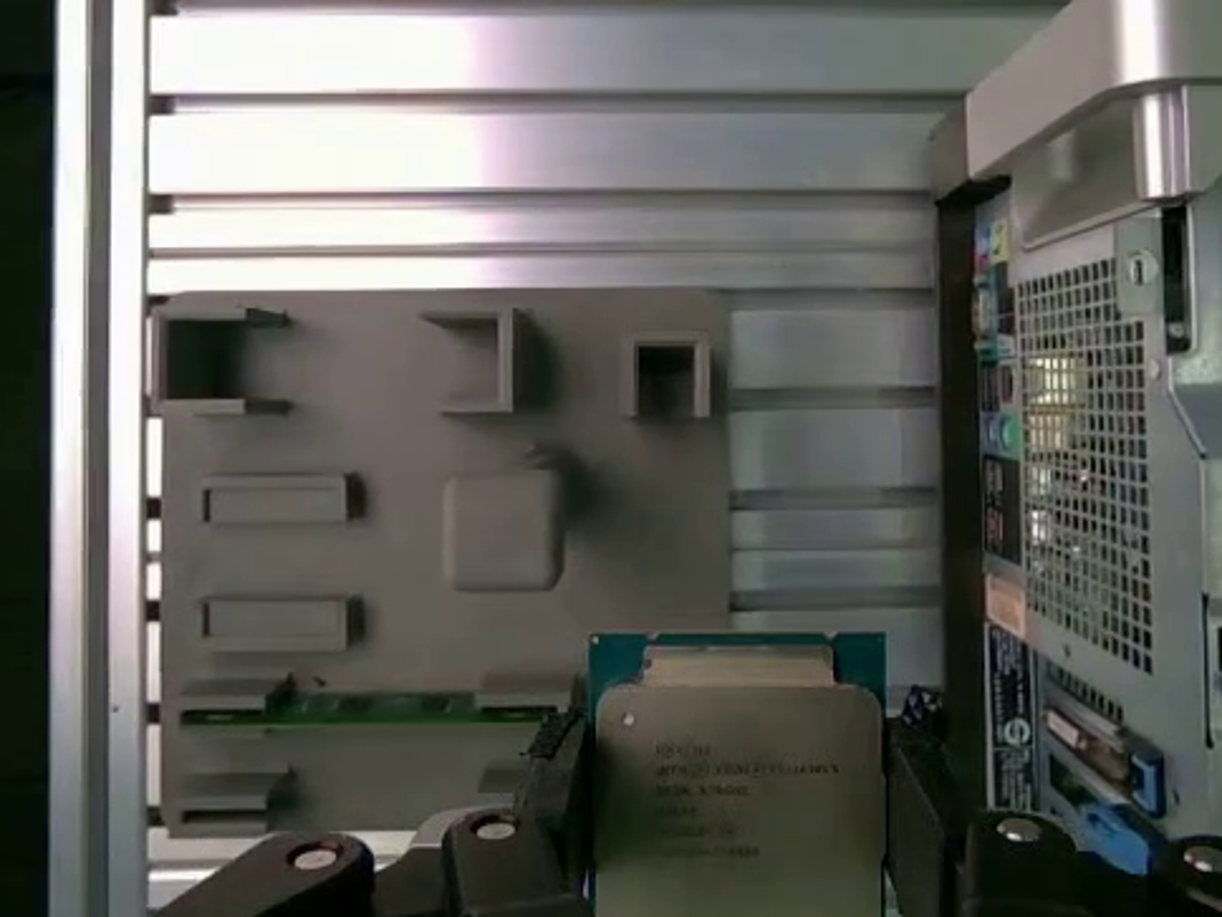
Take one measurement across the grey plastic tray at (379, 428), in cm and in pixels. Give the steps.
Real span ≈ 21.9 cm
Edge pixels: (163, 565), (731, 559)
Span in pixels = √((731 − 163)² + (565 − 559)²) = 568 px
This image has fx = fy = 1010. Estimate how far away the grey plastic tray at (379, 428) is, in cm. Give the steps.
Distance from the camera = focal length × real span ÷ span in pixels = 1010 × 21.9 ÷ 568 = 38.9 cm
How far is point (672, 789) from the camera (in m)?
0.147
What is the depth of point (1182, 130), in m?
0.237
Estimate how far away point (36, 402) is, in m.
1.208
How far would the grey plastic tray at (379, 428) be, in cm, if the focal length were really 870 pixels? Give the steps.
Distance from the camera = focal length × real span ÷ span in pixels = 870 × 21.9 ÷ 568 = 33.5 cm
